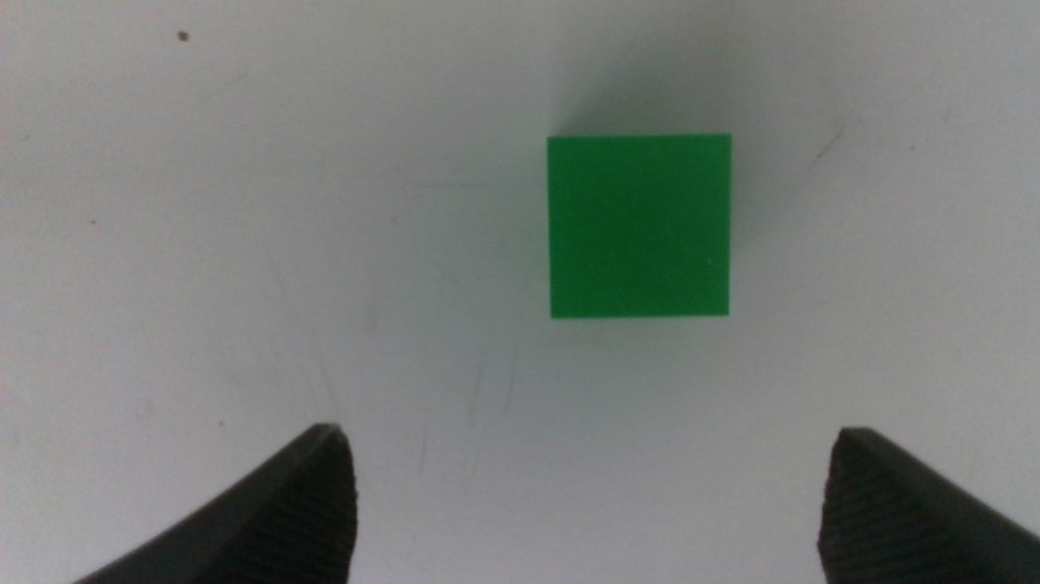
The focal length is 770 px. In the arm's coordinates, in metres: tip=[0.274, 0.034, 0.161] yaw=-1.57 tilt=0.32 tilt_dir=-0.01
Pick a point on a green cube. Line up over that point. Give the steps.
Green cube: at (638, 187)
Where the gripper would land: (565, 365)
Gap right in the picture ≈ 0.018 m
Gap up in the picture ≈ 0.054 m
Picture right, in the arm's axes = (cos(yaw), sin(yaw)) = (cos(-1.57), sin(-1.57)) = (0.001, -1.000)
Picture up, in the arm's axes = (-sin(yaw), cos(yaw)) = (1.000, 0.001)
Move = gap right × picture right + gap up × picture up = 0.018 × (0.001, -1.000) + 0.054 × (1.000, 0.001) = (0.054, -0.018) m
Goal = tip + move = (0.274, 0.034) + (0.054, -0.018) = (0.328, 0.016) m
Length of the move = √(0.054² + (-0.018)²) = 0.057 m
Lined up already (within 0.02 m)? 0.057 ≥ 0.02, so no
